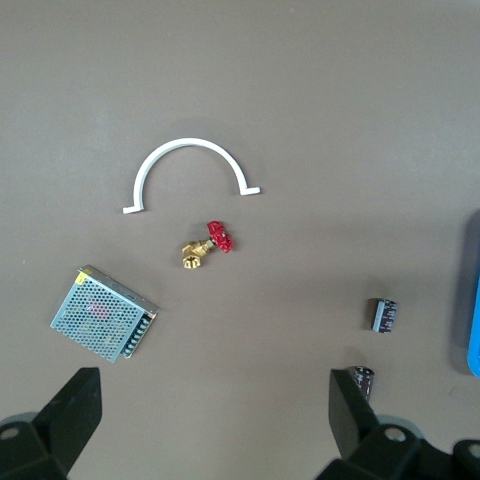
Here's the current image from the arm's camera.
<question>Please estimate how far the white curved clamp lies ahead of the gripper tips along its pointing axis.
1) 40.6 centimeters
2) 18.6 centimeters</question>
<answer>1</answer>
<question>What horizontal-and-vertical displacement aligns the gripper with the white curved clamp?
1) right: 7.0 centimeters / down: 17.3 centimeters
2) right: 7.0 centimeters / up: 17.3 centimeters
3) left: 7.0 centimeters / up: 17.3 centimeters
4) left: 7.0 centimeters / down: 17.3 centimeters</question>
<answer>3</answer>
